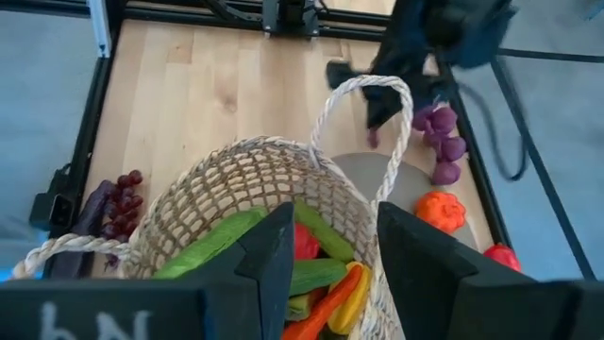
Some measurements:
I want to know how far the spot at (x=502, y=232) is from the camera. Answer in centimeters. Approximately 57.2 centimeters
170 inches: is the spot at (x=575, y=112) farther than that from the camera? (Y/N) N
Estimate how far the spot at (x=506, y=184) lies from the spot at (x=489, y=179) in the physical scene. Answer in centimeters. Approximately 121.0 centimeters
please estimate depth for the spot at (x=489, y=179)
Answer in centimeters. Approximately 61.9 centimeters
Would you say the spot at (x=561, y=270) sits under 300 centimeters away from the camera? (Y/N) Y
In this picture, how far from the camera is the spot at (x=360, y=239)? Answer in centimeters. Approximately 44.0 centimeters
